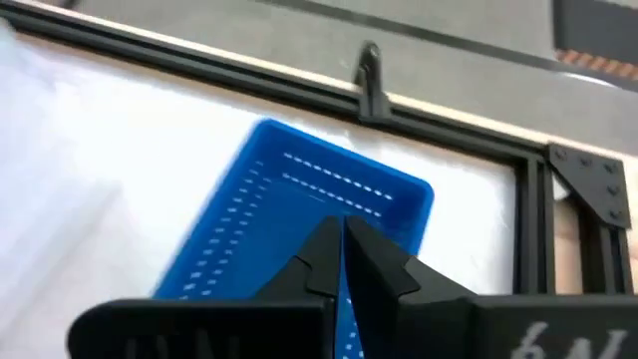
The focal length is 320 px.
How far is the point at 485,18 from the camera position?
154.6 cm

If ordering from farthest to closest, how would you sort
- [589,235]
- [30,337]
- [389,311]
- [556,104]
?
[556,104] → [589,235] → [30,337] → [389,311]

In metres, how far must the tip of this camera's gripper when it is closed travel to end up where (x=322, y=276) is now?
0.04

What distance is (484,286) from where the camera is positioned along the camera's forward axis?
23.5 centimetres

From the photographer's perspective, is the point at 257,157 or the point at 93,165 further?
the point at 93,165

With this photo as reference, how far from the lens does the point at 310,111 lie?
0.29 meters

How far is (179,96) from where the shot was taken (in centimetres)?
29.3

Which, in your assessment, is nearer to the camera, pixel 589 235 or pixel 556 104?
pixel 589 235

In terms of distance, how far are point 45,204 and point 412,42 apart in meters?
1.49

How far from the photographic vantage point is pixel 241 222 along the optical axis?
0.742ft

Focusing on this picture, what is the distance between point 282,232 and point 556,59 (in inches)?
69.10

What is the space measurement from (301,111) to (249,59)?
7.2cm

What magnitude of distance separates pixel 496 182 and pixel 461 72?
130.3cm

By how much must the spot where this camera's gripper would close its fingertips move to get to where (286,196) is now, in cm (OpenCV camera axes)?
(-3.3, -0.5, 13.4)

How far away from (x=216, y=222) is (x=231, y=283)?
45 millimetres

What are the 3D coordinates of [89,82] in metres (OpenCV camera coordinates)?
(-0.209, -0.088, 0.296)

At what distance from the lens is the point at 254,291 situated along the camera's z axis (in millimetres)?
214

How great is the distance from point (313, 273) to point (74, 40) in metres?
0.37

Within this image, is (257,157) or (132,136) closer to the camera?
(257,157)

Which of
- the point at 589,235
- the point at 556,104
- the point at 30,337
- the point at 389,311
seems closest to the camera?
the point at 389,311

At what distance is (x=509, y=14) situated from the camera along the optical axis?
1566 millimetres

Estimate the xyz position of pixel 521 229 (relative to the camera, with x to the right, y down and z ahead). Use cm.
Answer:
(15.6, 3.9, 24.6)

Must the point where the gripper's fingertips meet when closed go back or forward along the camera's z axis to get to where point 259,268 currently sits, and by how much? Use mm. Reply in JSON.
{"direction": "forward", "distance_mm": 113}

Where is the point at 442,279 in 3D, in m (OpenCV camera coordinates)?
(0.025, 0.021, 0.066)

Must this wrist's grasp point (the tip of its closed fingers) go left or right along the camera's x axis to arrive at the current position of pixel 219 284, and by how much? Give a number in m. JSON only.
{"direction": "left", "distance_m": 0.074}

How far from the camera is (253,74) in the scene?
0.29 m

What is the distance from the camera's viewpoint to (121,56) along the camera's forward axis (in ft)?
1.01
